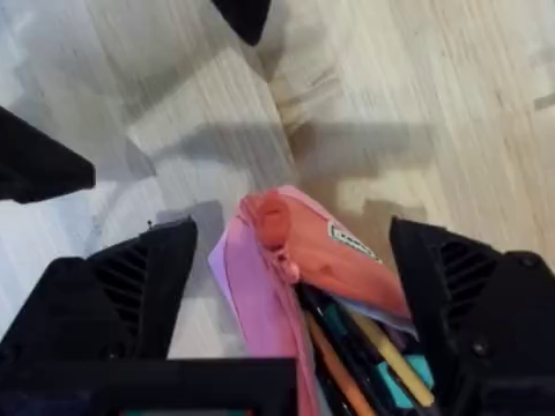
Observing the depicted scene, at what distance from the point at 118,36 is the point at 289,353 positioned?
0.710ft

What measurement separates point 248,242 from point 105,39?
0.158 metres

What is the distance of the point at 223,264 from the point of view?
0.261 meters

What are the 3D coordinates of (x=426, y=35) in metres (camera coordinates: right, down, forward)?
(0.097, -0.114, 0.273)

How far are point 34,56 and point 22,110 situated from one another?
1.37 inches

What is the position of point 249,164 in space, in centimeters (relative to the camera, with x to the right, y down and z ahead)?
(-1.9, -2.9, 28.2)

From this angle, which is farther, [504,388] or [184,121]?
[184,121]

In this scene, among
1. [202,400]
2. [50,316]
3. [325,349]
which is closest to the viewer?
[202,400]

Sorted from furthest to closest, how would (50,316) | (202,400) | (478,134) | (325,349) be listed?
(478,134) > (325,349) > (50,316) > (202,400)

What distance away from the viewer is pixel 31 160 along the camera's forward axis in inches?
6.65

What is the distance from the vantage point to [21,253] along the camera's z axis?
28.6 centimetres

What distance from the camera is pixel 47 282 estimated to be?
13.3 centimetres

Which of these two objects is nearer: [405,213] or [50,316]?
[50,316]

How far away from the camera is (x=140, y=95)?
27.3 centimetres

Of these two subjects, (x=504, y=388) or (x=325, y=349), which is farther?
(x=325, y=349)

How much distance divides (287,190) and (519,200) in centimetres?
16.5

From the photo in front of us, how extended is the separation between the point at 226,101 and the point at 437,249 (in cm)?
17.5

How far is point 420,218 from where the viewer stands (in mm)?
291

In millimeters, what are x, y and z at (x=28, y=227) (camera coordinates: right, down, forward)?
(-163, 13, 283)

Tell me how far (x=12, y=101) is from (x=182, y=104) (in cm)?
10.6

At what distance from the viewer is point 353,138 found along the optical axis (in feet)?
0.924

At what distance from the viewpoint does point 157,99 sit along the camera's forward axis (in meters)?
0.274

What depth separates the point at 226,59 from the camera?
0.271 metres
